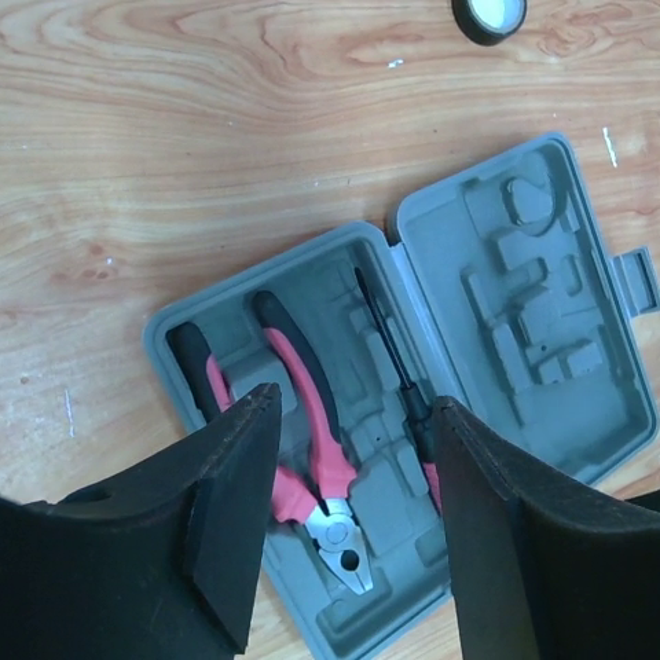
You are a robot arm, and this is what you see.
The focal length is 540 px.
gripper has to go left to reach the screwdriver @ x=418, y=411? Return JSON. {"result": false}
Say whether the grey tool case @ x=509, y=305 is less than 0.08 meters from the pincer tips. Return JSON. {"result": false}
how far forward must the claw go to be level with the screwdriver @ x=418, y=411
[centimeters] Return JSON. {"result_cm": 6.7}
